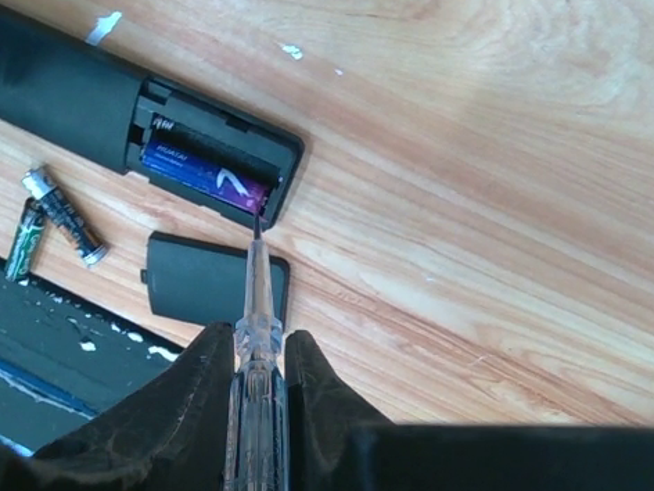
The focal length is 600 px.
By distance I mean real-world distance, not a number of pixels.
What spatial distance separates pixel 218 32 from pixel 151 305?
112 mm

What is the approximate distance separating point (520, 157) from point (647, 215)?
4.3 centimetres

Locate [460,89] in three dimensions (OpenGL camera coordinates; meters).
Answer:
(0.039, 0.046, -0.181)

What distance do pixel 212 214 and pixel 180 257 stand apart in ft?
0.071

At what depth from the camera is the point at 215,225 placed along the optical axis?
0.222m

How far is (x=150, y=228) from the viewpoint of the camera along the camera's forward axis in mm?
229

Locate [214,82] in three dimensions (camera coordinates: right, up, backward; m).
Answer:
(-0.037, 0.053, -0.194)

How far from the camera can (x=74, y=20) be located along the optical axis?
0.633 feet

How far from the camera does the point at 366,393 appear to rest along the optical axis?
248 millimetres

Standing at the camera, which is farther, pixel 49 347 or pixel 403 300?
pixel 49 347

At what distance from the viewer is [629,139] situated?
17.9 cm

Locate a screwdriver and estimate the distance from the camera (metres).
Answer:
(254,462), 0.097 metres

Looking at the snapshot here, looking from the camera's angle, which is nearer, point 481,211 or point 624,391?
point 481,211

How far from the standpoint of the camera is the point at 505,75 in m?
0.177

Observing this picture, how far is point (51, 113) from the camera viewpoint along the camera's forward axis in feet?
0.648

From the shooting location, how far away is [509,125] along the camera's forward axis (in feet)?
0.602

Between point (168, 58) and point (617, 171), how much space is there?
0.473 ft

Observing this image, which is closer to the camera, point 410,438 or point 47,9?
point 410,438
